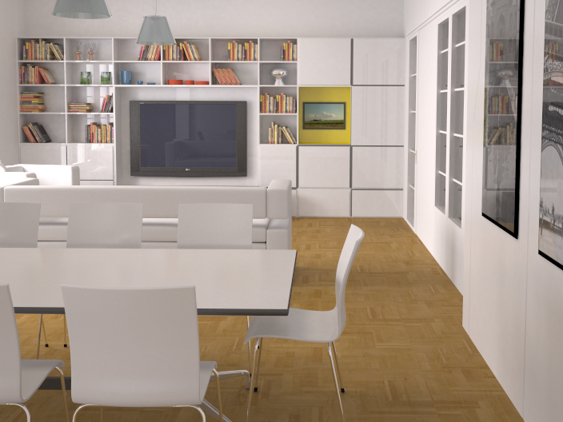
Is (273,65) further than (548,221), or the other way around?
(273,65)

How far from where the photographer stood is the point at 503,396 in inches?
152

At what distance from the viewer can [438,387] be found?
3.99 meters

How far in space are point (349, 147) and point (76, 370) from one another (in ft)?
24.3

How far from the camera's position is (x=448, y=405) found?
12.3 ft

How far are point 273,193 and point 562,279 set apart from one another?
10.9ft

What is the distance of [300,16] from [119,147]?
3163mm

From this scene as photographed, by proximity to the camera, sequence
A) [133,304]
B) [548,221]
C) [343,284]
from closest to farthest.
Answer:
[133,304], [548,221], [343,284]

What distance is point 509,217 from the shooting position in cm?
371

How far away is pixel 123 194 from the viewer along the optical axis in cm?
609

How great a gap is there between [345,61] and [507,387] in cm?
643

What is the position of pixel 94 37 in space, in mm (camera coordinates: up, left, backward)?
(2481, 2663, -10065)

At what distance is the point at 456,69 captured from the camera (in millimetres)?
6263

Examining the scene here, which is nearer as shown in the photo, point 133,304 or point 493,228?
point 133,304

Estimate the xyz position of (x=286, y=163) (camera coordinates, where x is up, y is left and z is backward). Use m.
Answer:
(0.66, -0.07, -9.80)

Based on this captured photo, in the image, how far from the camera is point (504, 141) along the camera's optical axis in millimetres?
3802

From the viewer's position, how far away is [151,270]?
12.0 ft

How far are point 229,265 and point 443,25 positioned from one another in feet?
13.9

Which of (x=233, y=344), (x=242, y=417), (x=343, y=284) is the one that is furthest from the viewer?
(x=233, y=344)

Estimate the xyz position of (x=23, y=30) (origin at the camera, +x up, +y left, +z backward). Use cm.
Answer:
(255, 364, -999)

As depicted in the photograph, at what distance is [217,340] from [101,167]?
226 inches

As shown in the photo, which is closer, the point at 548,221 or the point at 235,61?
the point at 548,221

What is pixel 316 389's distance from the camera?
3971mm
